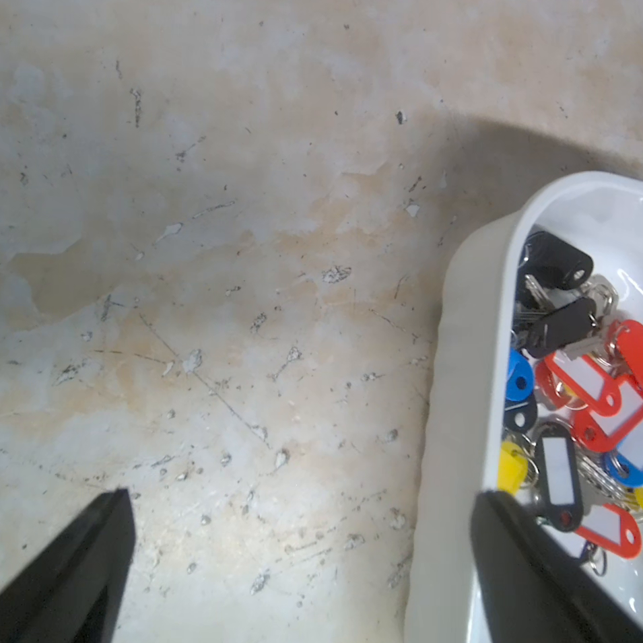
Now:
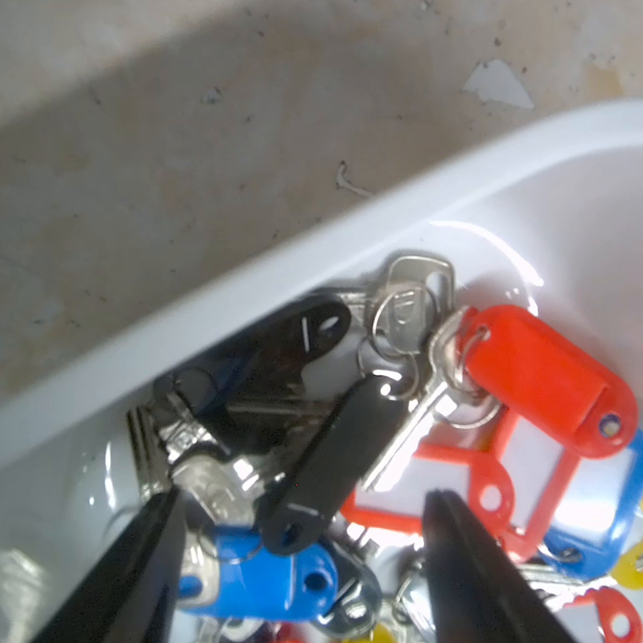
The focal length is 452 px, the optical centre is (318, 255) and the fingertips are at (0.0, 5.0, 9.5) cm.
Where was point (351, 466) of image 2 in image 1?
[568, 328]
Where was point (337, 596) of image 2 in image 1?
[522, 395]
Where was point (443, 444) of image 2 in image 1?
[597, 364]
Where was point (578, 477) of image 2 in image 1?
out of view
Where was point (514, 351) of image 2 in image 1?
[637, 342]
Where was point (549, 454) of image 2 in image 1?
[637, 402]
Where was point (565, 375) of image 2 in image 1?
out of view
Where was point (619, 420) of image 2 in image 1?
out of view
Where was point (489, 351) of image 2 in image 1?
[626, 337]
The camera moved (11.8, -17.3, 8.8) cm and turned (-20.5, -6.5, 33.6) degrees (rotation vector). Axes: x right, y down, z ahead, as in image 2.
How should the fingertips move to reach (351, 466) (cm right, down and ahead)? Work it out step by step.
Match in image 1: (568, 328)
Lens distortion: small
With the camera's turn undone = (568, 328) rotated by (20.5, 6.5, -33.6) degrees = (606, -19)
Parallax in y = -19 − 466 = -485 px
Pixels from centre = -19 − 255 = -274 px
Depth = (focal length × move down − pixels from centre × move ahead) / parallax = (452 × (-17.3) − (-274) × 8.8) / (-485) = (-7819.6 − (-2411.2)) / (-485) = -5408.4 / (-485) = 11.2 cm
Right of the camera ≈ 0.8 cm
Down from the camera ≈ 4.9 cm
From the fingertips = (right, down, depth) − fingertips = (0.8, 4.9, 11.2) − (0.0, 5.0, 9.5) = (0.8, -0.1, 1.7) cm
If I closed now, would that point be between the fingertips? no
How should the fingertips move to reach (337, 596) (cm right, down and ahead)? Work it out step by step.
Match in image 1: (522, 395)
Lens distortion: small
With the camera's turn undone = (522, 395) rotated by (20.5, 6.5, -33.6) degrees = (585, 82)
Parallax in y = 82 − 596 = -514 px
Pixels from centre = 82 − 255 = -173 px
Depth = (focal length × move down − pixels from centre × move ahead) / parallax = (452 × (-17.3) − (-173) × 8.8) / (-514) = (-7819.6 − (-1522.4)) / (-514) = -6297.2 / (-514) = 12.3 cm
Right of the camera ≈ 0.5 cm
Down from the camera ≈ 8.7 cm
From the fingertips = (right, down, depth) − fingertips = (0.5, 8.7, 12.3) − (0.0, 5.0, 9.5) = (0.5, 3.7, 2.8) cm
If I closed now, would that point be between the fingertips? no
